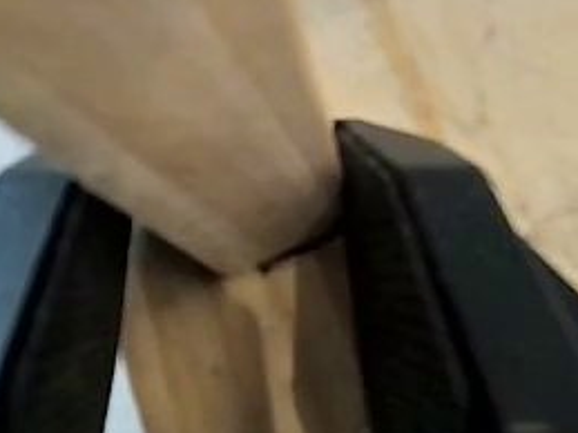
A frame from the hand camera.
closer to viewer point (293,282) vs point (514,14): Point (293,282)
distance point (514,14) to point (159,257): 75 mm
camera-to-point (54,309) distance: 60 mm
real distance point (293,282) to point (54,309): 43 mm
